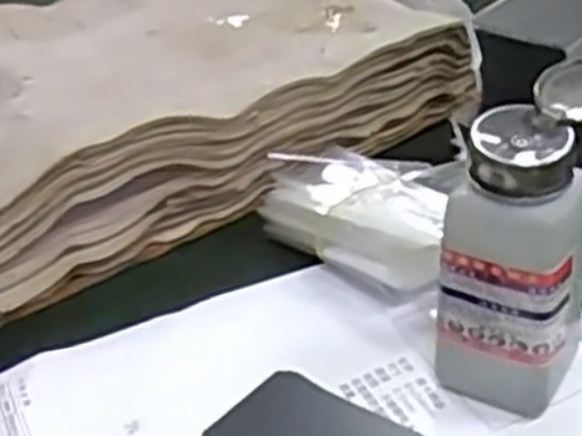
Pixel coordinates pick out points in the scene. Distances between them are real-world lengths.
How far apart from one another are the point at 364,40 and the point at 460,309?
0.734 ft

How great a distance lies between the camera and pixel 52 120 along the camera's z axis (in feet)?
1.702

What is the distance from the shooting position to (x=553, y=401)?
1.407 ft

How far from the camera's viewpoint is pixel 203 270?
55.1 cm

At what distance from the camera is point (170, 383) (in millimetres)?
450

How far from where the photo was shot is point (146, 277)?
53.7cm

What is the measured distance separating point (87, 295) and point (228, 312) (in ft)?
0.272

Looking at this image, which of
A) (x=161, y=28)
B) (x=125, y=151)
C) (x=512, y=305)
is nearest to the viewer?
(x=512, y=305)

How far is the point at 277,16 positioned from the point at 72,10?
150 millimetres

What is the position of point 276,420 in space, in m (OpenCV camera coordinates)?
(-0.007, 0.090, 0.431)

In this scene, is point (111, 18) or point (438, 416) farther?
point (111, 18)

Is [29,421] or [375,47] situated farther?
[375,47]

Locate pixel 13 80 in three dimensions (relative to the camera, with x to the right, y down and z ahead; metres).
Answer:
(-0.156, -0.077, 0.545)

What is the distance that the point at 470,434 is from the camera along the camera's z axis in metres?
0.416

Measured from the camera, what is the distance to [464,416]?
426 millimetres

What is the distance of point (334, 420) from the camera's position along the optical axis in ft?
1.402

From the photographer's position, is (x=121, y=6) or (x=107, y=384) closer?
(x=107, y=384)

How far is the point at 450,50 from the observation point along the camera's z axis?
0.604m

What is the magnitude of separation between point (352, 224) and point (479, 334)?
4.30 inches

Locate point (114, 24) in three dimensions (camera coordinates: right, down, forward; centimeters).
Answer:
(-11.6, -12.7, 64.2)

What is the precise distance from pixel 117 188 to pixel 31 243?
52 millimetres

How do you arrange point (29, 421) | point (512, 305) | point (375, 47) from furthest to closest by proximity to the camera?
1. point (375, 47)
2. point (29, 421)
3. point (512, 305)

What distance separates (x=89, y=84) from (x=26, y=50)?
0.241 ft
